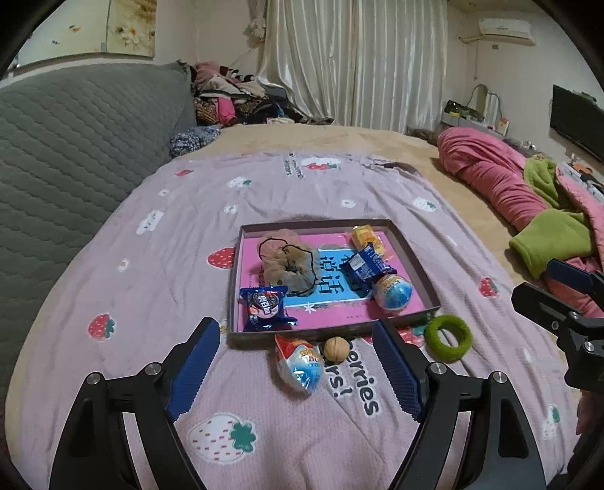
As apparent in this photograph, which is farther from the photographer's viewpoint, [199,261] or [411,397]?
[199,261]

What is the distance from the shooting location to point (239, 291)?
1.143 ft

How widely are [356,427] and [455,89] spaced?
3646 millimetres

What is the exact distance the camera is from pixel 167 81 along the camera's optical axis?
90.1 cm

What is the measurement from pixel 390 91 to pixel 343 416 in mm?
2991

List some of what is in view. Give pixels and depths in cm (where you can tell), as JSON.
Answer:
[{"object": "walnut", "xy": [336, 349], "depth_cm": 27.1}, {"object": "blue toy egg", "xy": [395, 294], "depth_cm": 28.9}, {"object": "shallow tray", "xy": [415, 264], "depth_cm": 37.6}, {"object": "green ring", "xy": [449, 337]}, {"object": "grey quilted headboard", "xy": [76, 151]}, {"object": "yellow snack", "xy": [366, 238], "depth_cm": 40.8}]

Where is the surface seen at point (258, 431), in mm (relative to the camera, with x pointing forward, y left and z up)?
(200, 44, -189)

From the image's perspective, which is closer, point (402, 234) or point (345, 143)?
point (402, 234)

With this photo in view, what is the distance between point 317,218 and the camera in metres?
0.487

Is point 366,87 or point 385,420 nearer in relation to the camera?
point 385,420

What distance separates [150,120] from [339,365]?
118.8 centimetres

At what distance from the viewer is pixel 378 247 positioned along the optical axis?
0.399 meters

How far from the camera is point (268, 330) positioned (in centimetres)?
29.1

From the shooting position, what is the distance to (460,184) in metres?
0.742

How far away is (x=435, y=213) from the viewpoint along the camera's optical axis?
21.17 inches

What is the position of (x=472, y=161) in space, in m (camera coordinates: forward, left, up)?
(0.674, -0.691, 0.385)

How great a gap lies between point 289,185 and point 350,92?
89.48 inches

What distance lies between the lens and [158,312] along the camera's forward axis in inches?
12.07
